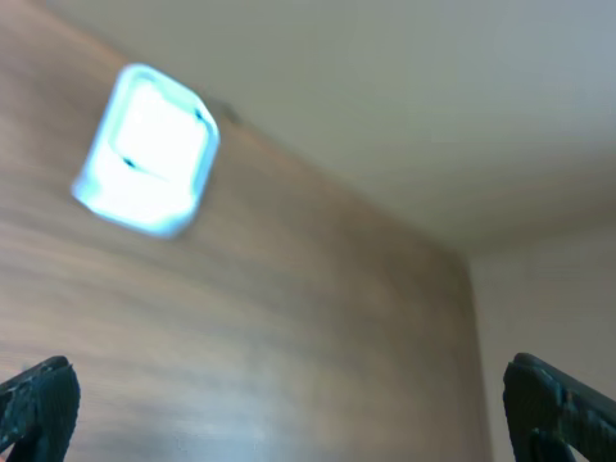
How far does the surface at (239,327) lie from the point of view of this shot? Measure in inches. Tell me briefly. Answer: Roughly 19 in from the viewpoint.
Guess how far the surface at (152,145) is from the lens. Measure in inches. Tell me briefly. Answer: It's 15 in away.
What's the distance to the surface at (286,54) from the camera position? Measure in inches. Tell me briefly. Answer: Maybe 18 in.
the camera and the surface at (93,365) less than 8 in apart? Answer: Nope
